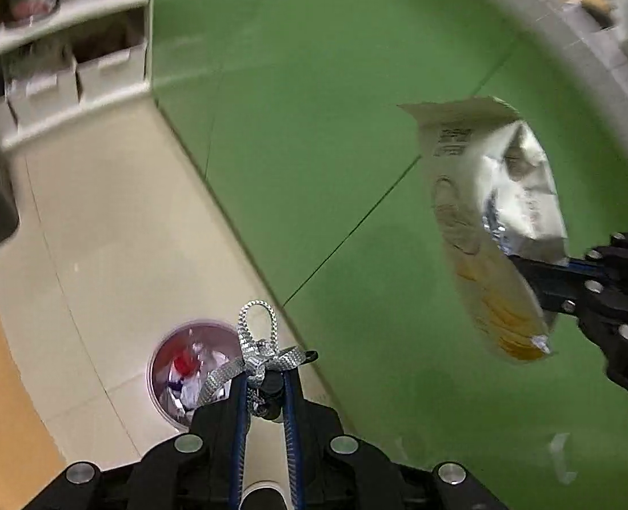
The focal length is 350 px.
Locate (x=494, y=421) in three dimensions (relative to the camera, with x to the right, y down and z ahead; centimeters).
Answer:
(24.2, 20.4, 37.5)

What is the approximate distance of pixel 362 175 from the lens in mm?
423

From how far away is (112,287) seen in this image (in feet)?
2.441

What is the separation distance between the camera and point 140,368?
69.5 cm

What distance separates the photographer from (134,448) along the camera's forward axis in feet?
2.018

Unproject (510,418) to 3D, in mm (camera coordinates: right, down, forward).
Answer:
(250, 189, 349)

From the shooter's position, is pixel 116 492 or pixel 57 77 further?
pixel 57 77

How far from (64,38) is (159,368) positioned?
1.017 metres

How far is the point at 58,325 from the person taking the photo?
2.159ft

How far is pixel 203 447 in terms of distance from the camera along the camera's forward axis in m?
0.071

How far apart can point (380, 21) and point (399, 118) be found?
104mm

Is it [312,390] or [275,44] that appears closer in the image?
[275,44]

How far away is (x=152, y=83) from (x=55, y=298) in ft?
2.299

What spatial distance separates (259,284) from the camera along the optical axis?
0.876 meters

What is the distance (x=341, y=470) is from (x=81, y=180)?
3.394ft

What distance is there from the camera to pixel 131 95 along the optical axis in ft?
2.986

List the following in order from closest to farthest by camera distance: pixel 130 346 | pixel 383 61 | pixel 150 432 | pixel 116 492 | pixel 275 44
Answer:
1. pixel 116 492
2. pixel 383 61
3. pixel 275 44
4. pixel 150 432
5. pixel 130 346

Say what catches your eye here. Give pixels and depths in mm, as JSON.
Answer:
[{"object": "beige floor tiles", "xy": [102, 219], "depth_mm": 802}, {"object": "knotted silver ribbon", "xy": [258, 350], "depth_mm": 117}, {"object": "small round trash bin", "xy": [184, 372], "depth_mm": 696}]
